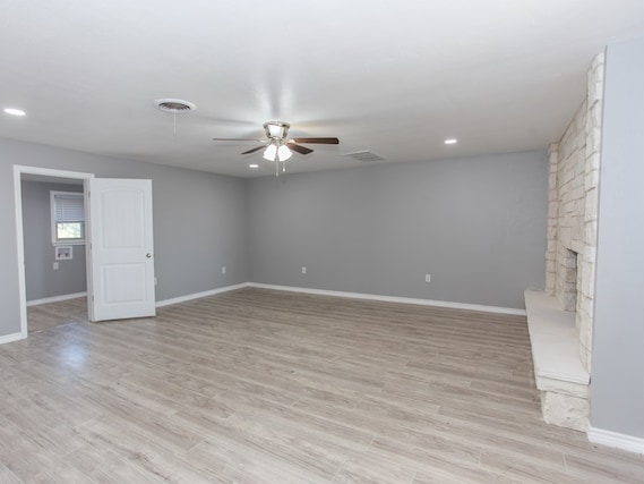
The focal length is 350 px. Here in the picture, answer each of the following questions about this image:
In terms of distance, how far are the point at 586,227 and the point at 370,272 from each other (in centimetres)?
401

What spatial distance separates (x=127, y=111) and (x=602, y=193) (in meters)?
3.65

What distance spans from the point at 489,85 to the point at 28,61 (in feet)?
10.2

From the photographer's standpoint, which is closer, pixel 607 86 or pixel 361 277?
pixel 607 86

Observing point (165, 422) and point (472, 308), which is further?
point (472, 308)

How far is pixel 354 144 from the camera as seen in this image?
4.47 meters

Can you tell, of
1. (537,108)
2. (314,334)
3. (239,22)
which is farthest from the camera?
(314,334)

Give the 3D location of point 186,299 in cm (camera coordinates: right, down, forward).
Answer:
(-246, 104, 617)

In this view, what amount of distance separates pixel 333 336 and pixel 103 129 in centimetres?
347

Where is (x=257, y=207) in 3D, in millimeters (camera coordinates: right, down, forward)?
(-1396, -727, 7393)

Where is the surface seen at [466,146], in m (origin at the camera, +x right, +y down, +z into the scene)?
(1.92, -1.27, 4.71)

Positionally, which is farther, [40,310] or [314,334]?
[40,310]

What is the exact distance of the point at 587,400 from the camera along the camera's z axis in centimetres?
231

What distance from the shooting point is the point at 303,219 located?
6873 mm

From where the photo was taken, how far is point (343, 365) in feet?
11.1

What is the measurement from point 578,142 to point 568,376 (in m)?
2.06

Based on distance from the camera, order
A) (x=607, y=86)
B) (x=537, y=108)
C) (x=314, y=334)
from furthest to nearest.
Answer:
1. (x=314, y=334)
2. (x=537, y=108)
3. (x=607, y=86)

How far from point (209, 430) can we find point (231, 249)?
513cm

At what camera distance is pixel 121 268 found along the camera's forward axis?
16.3 feet

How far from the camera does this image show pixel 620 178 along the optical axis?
2103 mm

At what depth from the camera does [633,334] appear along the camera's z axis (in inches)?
82.9

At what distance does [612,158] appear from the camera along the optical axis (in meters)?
2.13

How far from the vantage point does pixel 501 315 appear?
5.15m
